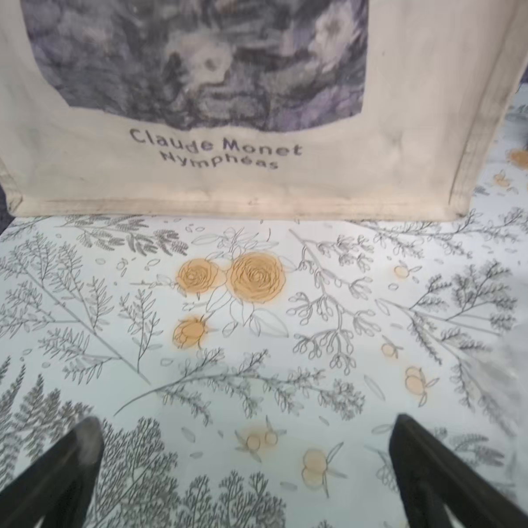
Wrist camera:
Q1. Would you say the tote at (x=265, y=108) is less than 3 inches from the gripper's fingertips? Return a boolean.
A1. false

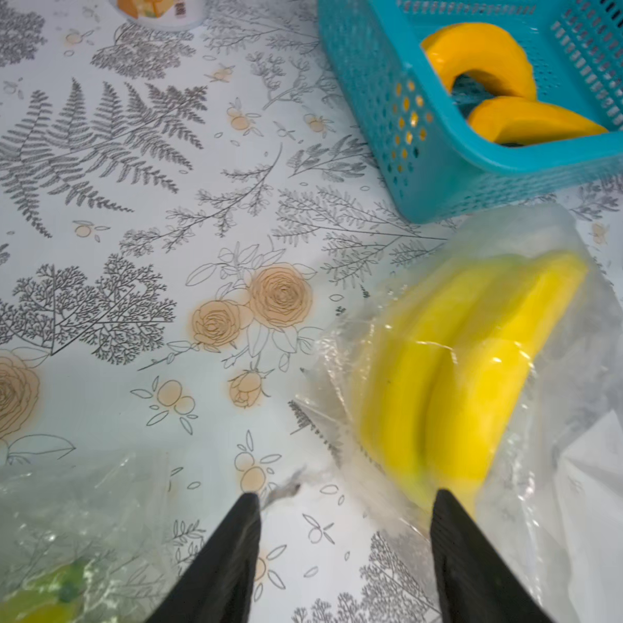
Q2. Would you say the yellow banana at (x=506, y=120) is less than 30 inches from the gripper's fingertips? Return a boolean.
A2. true

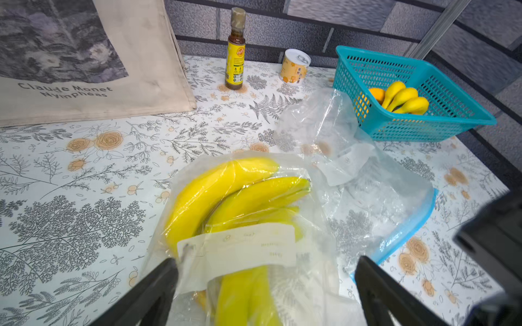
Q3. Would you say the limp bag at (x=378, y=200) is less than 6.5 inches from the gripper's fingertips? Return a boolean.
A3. false

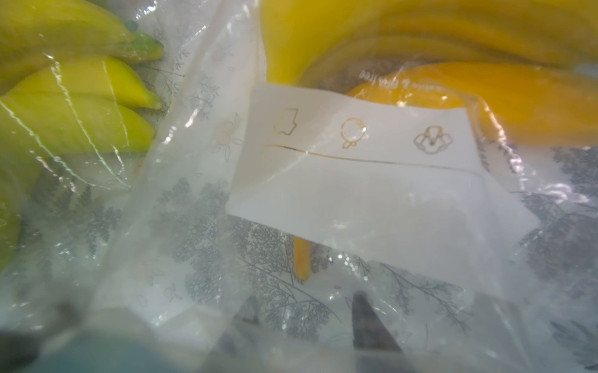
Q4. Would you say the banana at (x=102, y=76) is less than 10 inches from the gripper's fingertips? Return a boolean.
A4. true

